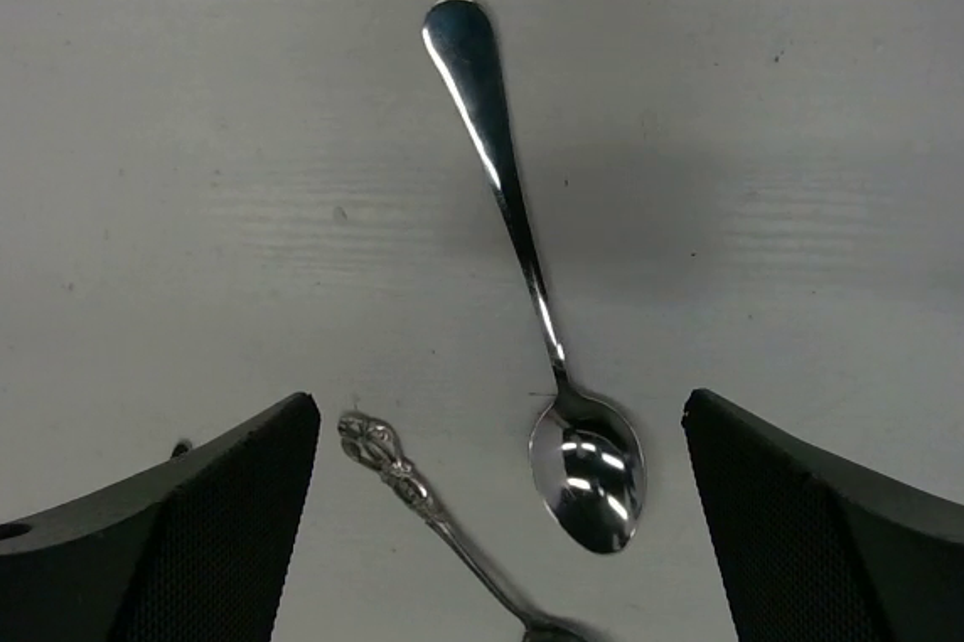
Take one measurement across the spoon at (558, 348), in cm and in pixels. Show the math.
Real size ≈ 16.6 cm
Endpoints: (471, 0), (609, 552)
Size in the image = sqrt((609 - 471)^2 + (552 - 0)^2) = 569 px
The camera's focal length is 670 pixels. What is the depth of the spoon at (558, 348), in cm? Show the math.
Distance = focal length * real size / size in the image = 670 * 16.6 / 569 = 19.5 cm
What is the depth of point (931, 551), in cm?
6.4
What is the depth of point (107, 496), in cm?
8.9
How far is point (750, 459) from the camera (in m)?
0.11
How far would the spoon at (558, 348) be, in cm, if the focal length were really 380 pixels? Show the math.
Distance = focal length * real size / size in the image = 380 * 16.6 / 569 = 11.1 cm
